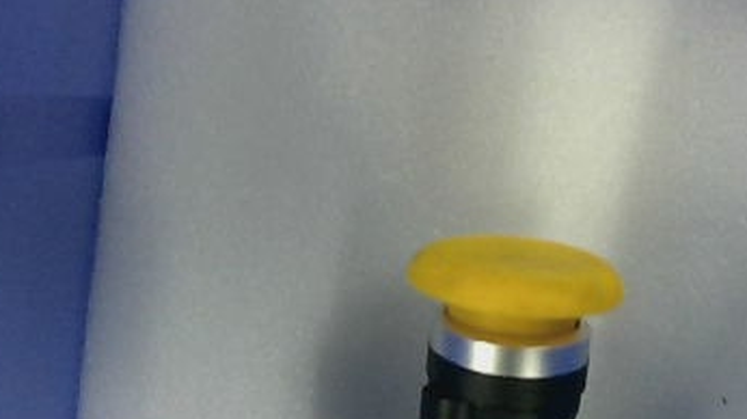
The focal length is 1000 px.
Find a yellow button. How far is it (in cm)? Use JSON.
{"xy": [508, 288], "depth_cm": 16.8}
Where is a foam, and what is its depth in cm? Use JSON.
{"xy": [372, 68], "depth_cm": 19.9}
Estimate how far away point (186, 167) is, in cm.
20.0
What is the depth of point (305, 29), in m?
0.197
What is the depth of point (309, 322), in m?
0.207
